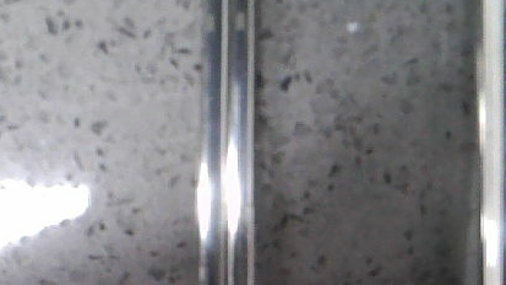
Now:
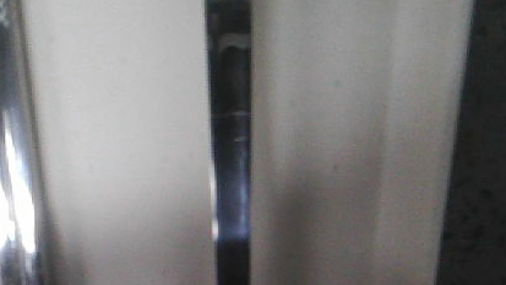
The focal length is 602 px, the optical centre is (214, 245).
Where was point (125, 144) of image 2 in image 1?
out of view
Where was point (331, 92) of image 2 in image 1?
out of view
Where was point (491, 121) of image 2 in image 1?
out of view
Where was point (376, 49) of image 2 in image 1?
out of view
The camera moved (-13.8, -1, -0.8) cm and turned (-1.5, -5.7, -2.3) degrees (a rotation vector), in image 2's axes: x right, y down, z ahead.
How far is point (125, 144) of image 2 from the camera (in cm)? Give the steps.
Match in image 1: out of view, so can't triangulate
Estimated depth ≈ 11.6 cm
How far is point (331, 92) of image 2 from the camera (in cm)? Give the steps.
Match in image 1: out of view, so can't triangulate
Estimated depth ≈ 11.2 cm
